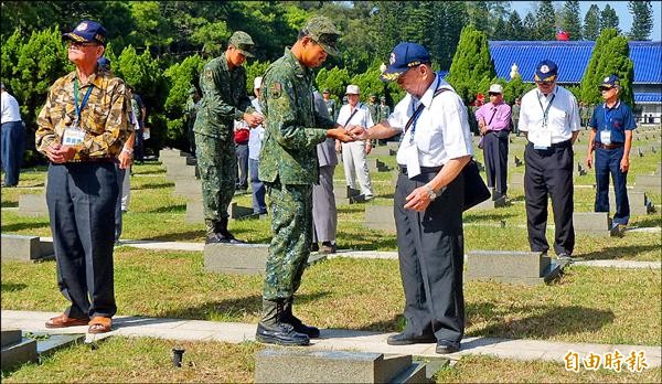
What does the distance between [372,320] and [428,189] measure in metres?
1.69

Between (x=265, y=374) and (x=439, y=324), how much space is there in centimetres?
168

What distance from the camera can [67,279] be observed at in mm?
7648

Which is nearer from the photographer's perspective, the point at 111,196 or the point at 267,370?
the point at 267,370

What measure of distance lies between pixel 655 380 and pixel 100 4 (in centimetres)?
4306

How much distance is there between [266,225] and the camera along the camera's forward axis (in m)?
14.2

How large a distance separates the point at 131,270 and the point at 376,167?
15615 millimetres

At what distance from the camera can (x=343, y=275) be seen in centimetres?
1021

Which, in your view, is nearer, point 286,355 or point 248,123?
point 286,355

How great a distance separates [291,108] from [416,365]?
1.91 m

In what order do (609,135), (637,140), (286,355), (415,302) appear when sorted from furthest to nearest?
1. (637,140)
2. (609,135)
3. (415,302)
4. (286,355)

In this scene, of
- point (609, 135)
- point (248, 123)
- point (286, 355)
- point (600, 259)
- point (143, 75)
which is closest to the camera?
point (286, 355)

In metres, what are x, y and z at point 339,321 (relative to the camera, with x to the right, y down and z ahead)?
(0.06, 0.96, 8.07)

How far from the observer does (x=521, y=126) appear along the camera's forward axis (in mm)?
11250

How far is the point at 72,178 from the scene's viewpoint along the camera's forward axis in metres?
7.49

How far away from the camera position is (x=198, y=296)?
9188mm

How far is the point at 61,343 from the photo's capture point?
6961mm

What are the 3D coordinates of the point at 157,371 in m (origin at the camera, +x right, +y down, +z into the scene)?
(-1.03, 1.06, 6.46)

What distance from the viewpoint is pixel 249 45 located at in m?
10.5

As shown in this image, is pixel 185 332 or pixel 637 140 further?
pixel 637 140

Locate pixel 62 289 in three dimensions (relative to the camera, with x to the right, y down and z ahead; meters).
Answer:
(-1.91, 0.69, 7.75)

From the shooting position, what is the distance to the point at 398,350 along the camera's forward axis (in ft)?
23.1

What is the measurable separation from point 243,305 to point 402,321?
1428 millimetres
